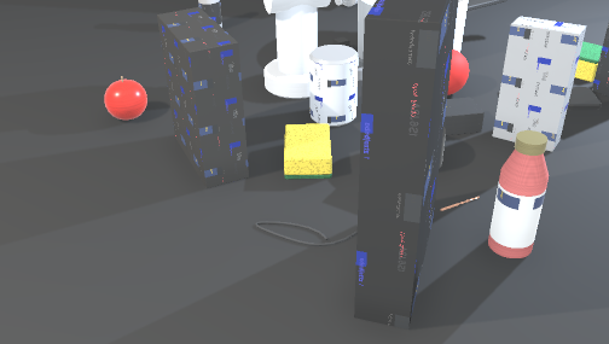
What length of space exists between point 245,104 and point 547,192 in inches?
19.47

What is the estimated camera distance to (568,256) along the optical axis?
0.723m

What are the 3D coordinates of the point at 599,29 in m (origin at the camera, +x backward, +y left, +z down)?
(-1.302, -0.590, -0.286)

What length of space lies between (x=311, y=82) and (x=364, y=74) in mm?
478

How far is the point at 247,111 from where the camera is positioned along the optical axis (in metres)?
1.039

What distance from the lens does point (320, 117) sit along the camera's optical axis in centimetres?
98.3

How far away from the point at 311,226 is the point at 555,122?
1.244 ft

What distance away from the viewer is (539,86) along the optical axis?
876mm

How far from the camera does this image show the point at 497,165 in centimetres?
88.3

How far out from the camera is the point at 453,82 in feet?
3.373

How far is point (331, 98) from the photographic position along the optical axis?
0.958 meters

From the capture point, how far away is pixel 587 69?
109.2 cm

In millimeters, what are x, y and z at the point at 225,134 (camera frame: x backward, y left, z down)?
(-818, 105, -49)
